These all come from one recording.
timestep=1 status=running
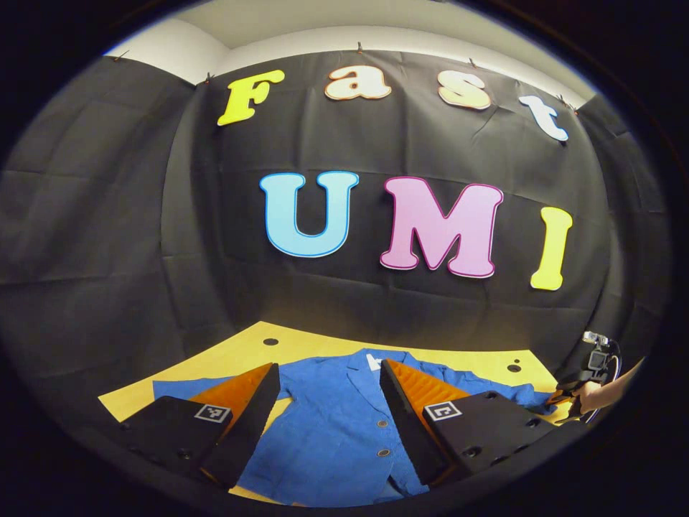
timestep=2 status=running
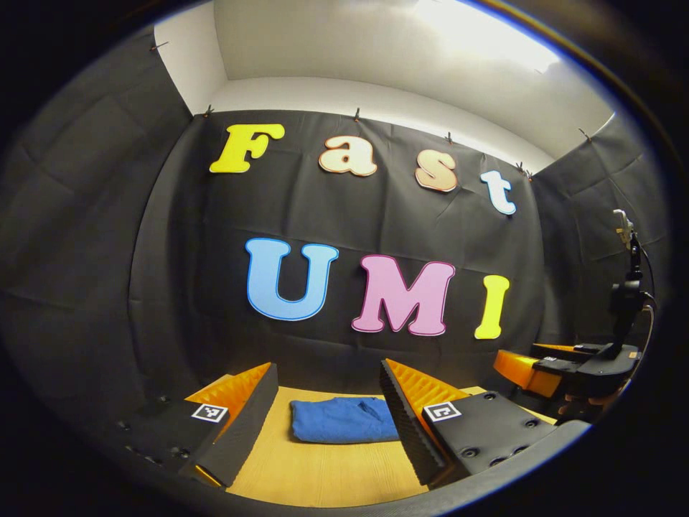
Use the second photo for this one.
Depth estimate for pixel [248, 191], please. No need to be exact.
Around 82 cm.
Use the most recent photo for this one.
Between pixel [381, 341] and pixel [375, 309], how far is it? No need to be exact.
Roughly 14 cm.
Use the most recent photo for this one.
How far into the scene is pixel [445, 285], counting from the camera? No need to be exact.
The camera is 77 cm from pixel [445, 285].
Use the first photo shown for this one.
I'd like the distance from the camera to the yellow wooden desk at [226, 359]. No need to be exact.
Its depth is about 51 cm.
